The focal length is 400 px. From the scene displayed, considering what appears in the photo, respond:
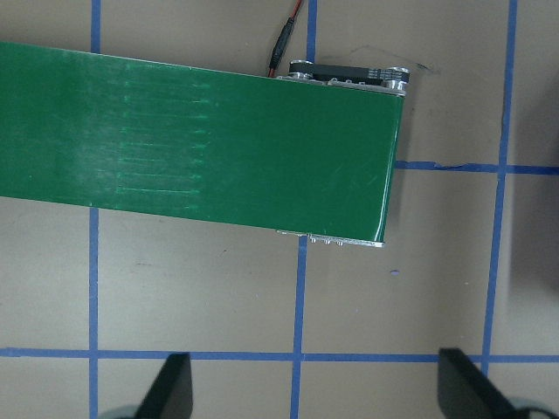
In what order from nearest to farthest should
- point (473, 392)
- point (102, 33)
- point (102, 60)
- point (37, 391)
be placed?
point (473, 392) < point (102, 60) < point (102, 33) < point (37, 391)

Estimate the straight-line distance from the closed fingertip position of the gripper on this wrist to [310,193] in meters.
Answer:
0.265

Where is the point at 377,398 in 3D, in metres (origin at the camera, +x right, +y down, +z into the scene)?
(0.118, 0.244, 0.512)

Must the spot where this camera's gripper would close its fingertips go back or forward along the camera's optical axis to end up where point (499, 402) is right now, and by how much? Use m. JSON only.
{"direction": "back", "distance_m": 0.049}

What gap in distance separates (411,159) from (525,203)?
156 mm

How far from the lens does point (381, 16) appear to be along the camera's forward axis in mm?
471

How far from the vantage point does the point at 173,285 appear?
0.485 metres

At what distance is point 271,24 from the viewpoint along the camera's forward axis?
0.465m

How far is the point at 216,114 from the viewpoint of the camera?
402 mm

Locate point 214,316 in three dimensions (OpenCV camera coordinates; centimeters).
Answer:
(-8.6, 13.3, 49.1)

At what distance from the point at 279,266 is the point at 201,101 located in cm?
21.3

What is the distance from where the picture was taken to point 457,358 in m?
0.135

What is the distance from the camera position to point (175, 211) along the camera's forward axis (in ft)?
1.339

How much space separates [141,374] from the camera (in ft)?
1.614

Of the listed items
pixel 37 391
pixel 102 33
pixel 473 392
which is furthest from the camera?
pixel 37 391

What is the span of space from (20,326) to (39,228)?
12.1 centimetres

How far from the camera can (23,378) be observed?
485 millimetres

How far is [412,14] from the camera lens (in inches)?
18.60

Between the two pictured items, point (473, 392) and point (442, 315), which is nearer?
point (473, 392)

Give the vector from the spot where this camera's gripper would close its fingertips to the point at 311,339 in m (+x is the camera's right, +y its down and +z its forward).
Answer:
(0.022, 0.104, 0.340)

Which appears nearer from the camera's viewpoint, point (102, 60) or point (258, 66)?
point (102, 60)

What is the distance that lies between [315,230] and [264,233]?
0.090 metres

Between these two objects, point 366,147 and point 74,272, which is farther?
point 74,272

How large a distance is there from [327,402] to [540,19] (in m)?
0.537

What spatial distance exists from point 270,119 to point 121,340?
32.0cm

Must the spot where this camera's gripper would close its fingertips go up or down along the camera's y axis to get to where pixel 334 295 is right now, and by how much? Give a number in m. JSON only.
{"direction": "down", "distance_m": 0.049}

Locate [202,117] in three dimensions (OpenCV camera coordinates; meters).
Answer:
(-0.082, -0.089, 0.402)
